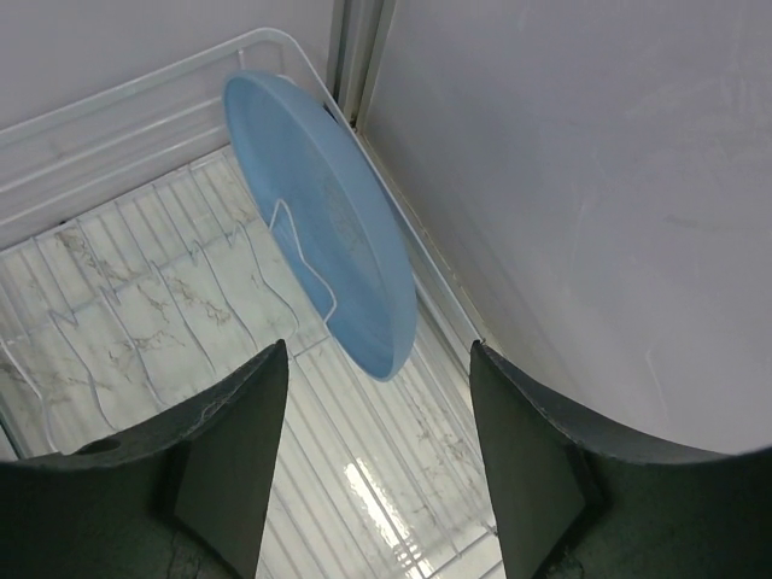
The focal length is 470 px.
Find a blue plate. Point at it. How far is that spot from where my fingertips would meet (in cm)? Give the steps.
Where the fingertips would meet: at (377, 356), depth ≈ 14.9 cm
Blue plate: at (317, 192), depth ≈ 28.5 cm
Ahead = object depth − fingertip depth = 28.5 − 14.9 = 13.6 cm
Right of the fingertips ≈ -3.8 cm
Down from the fingertips ≈ -8.0 cm
Straight-line distance = √(ahead² + right² + down²) = √(13.6² + (-3.8)² + (-8.0)²) = 16.2 cm
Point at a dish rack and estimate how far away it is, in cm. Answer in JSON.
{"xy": [138, 300], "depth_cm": 36.4}
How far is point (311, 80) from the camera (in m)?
0.37
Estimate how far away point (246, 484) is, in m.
0.10
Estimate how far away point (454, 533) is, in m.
0.38
